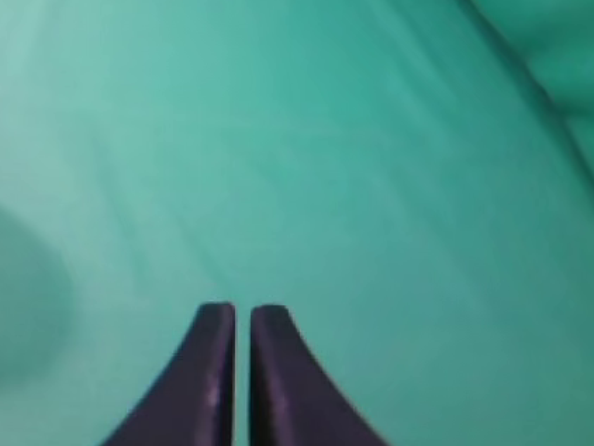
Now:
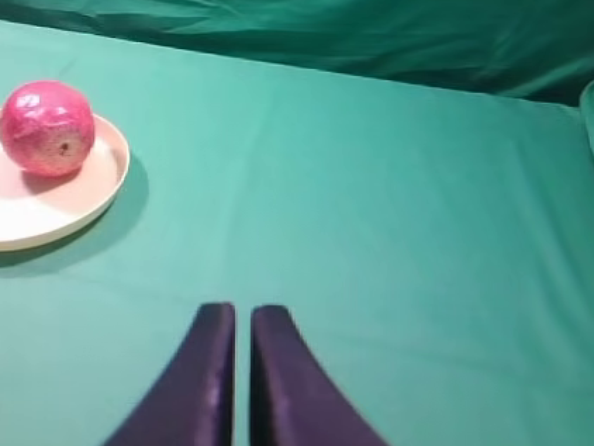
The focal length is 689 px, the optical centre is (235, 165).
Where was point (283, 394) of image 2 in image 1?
on the gripper
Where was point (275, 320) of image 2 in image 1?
on the gripper
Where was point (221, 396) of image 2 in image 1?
on the gripper
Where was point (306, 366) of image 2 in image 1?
on the gripper
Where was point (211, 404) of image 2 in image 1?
on the gripper
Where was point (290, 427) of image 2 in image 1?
on the gripper
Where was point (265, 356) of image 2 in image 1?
on the gripper
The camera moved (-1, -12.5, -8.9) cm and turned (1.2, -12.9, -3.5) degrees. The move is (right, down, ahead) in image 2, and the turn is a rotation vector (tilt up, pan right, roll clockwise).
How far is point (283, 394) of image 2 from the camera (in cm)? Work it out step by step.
In image 1: it moves with the camera, so can't triangulate
Depth by eye ~ 8.8 cm
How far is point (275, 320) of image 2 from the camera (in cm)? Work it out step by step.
In image 1: it moves with the camera, so can't triangulate
Depth by eye ~ 11.3 cm
